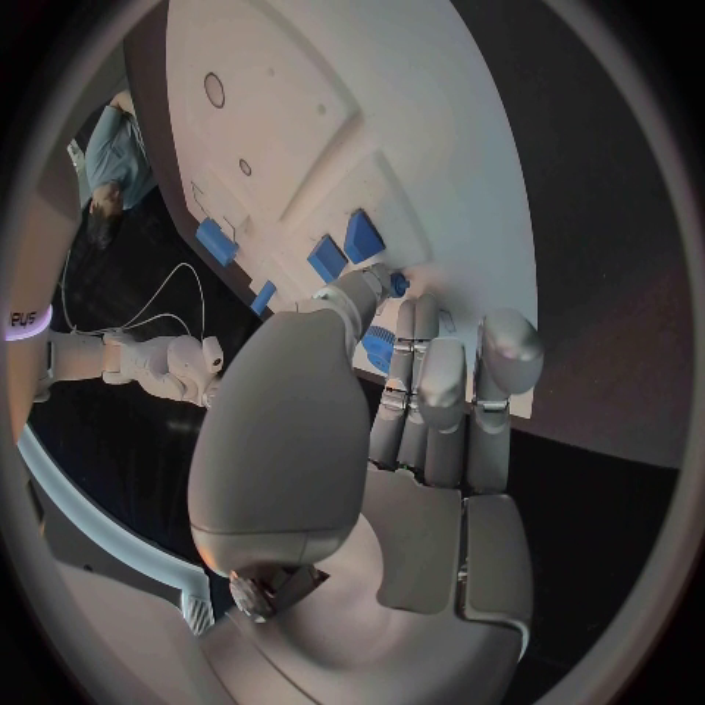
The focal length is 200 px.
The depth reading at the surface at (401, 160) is 7.1cm.
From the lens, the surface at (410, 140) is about 6.2cm away.
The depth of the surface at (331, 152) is 8.3cm.
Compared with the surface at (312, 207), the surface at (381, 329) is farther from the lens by 7.4cm.
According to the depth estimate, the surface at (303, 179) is 9.5cm from the camera.
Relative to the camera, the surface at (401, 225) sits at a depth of 9.0cm.
